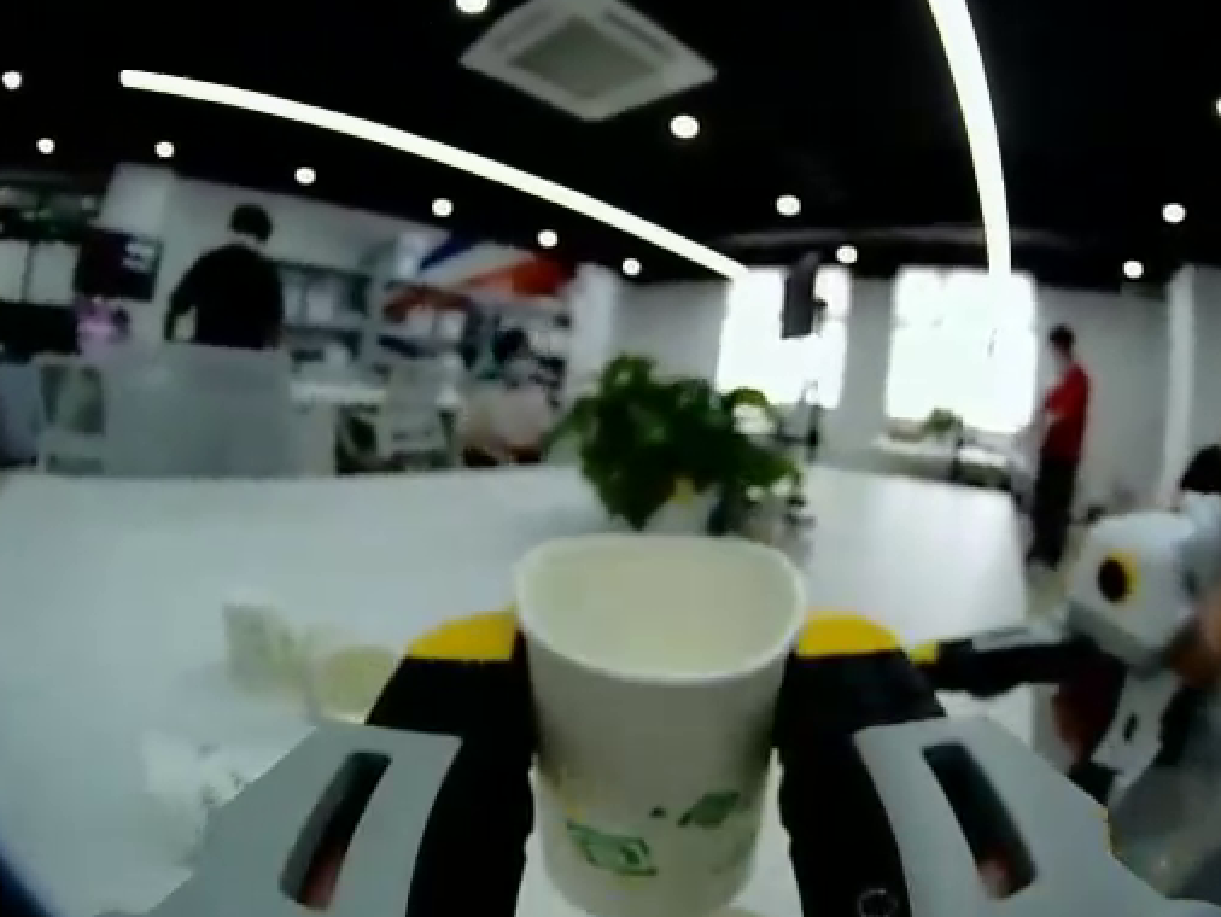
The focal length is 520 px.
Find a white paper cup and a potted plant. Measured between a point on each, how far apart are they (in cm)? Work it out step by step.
White paper cup: at (664, 763), depth ≈ 7.3 cm
Potted plant: at (659, 440), depth ≈ 69.2 cm
Offset in the image plane ≈ 2.3 cm
Depth offset = 69.2 - 7.3 = 61.9 cm
Distance = √(offset in the image plane² + depth offset²) = √(2.3² + 61.9²) = 61.9 cm
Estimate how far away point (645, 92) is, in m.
2.35
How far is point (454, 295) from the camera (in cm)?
549.6
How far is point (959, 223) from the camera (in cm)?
396.5
